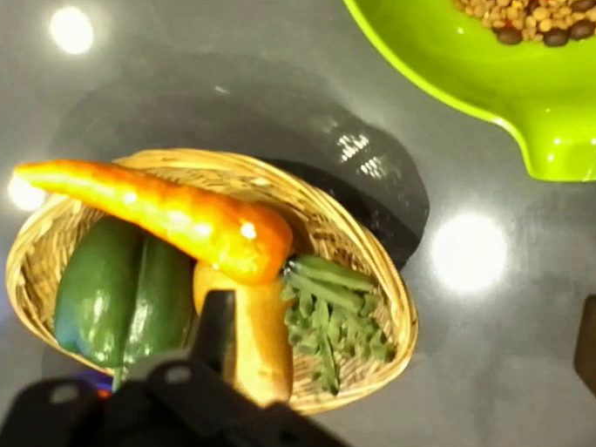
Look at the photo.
| the point at [550, 234] observed depth | 13.9in |
| distance between the green pepper located at [98, 284] and the orange carrot located at [171, 215] | 2.8in |
| the small wicker basket located at [404, 329] camera depth | 12.5in |
| distance from camera to the green pepper located at [98, 284] | 13.6in |
| the yellow-orange vegetable located at [261, 346] to the small wicker basket located at [404, 329] dist | 2.9in |
